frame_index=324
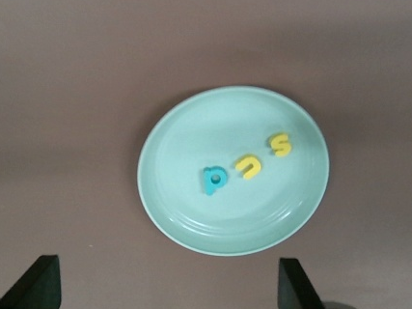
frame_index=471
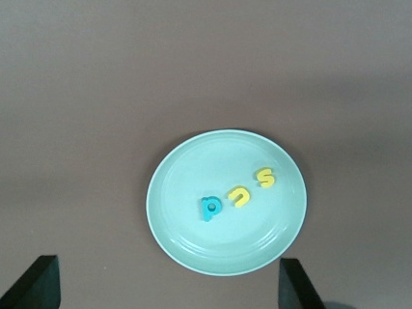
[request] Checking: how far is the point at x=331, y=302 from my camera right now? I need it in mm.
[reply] 551 mm
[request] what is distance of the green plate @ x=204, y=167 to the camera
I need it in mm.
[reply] 469 mm
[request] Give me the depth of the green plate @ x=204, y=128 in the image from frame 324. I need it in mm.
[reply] 383 mm
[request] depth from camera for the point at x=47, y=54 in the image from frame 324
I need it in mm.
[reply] 345 mm
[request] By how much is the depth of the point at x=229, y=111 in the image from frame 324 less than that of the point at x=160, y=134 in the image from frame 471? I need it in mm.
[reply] 82 mm
